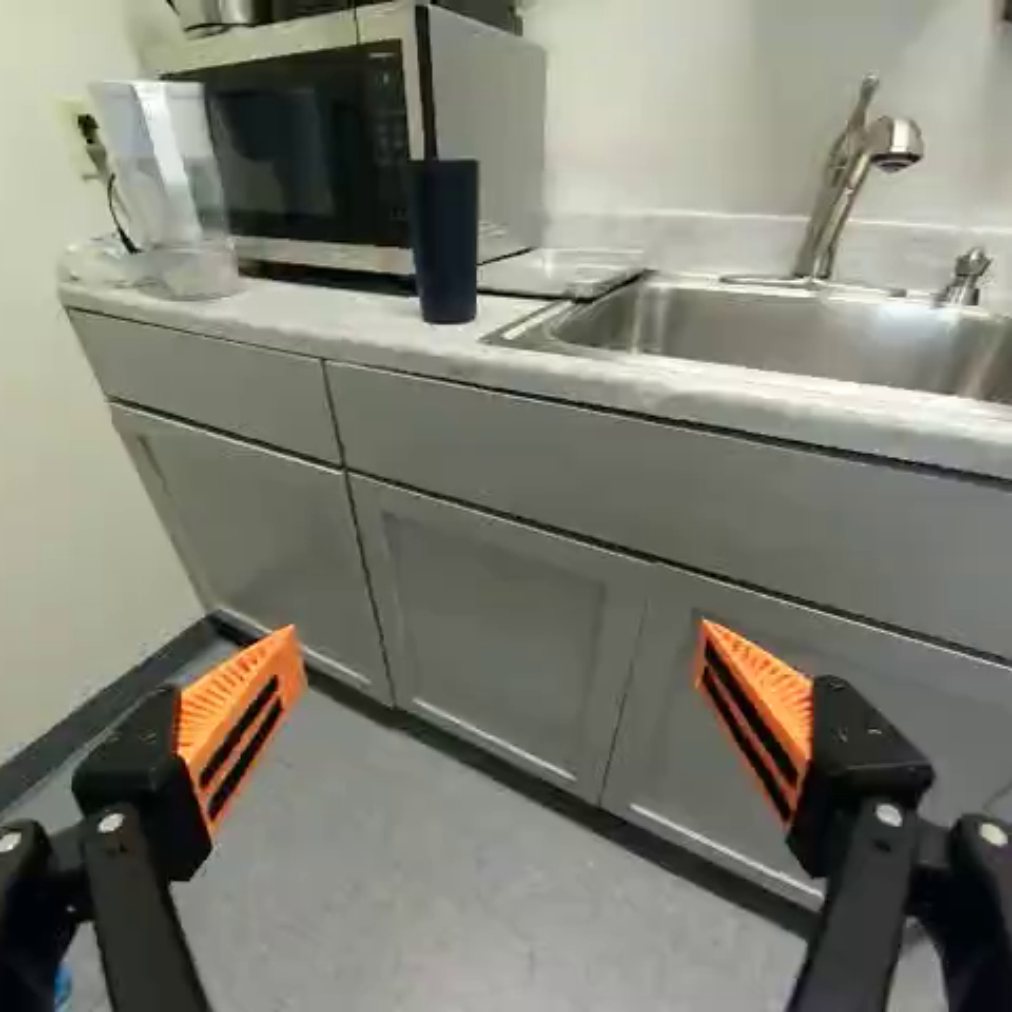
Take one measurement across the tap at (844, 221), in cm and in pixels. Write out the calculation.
Physical span ≈ 23.1 cm
Edges: (817, 280), (894, 116)
Apparent span = √((894 − 817)² + (280 − 116)²) = 181 px
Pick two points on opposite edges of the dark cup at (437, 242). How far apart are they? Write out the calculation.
Physical span ≈ 7.2 cm
Edges: (412, 242), (475, 242)
Apparent span = 475 − 412 = 63 px
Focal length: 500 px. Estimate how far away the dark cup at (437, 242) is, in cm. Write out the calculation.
Depth = focal length × physical span / apparent span = 500 × 7.2 / 63 = 57.1 cm
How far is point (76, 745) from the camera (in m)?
1.051
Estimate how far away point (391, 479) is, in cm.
69.7
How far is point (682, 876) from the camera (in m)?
0.873
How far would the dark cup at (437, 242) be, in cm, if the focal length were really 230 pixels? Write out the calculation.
Depth = focal length × physical span / apparent span = 230 × 7.2 / 63 = 26.3 cm
